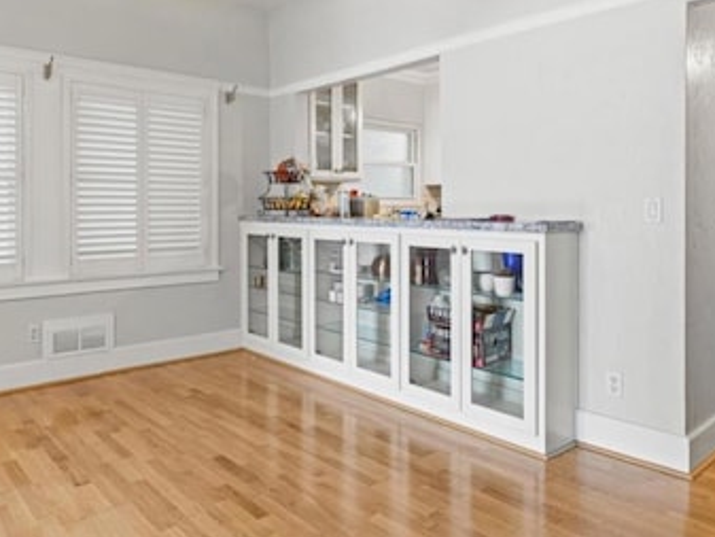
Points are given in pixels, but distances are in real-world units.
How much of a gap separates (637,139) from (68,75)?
350 cm

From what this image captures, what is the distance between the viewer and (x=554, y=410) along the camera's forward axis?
10.5 feet

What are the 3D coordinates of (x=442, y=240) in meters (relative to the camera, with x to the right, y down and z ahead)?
(0.46, -0.17, 3.44)

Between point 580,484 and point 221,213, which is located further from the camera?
point 221,213

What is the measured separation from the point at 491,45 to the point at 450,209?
39.5 inches

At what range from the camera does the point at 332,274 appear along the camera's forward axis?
14.1 ft

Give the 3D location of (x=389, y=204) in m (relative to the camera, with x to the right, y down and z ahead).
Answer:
(0.32, -0.71, 6.62)

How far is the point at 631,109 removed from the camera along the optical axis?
9.96 feet

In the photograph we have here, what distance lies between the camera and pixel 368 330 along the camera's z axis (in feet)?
13.2

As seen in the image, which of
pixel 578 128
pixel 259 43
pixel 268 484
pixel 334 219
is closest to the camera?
pixel 268 484

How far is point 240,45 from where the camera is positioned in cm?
483

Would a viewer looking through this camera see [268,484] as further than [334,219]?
No

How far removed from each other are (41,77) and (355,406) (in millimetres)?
2963

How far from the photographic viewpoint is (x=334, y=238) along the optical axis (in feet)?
13.7

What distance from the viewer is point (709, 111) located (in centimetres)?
313

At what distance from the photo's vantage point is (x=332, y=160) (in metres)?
5.21

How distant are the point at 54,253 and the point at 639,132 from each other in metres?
3.58

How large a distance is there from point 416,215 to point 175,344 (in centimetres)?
214

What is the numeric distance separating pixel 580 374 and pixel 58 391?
3.17 m

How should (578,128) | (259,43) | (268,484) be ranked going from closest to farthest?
1. (268,484)
2. (578,128)
3. (259,43)

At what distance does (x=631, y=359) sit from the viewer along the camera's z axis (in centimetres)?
317

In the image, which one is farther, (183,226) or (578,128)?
(183,226)

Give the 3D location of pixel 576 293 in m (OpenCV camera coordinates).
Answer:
(1.11, 0.12, 3.30)
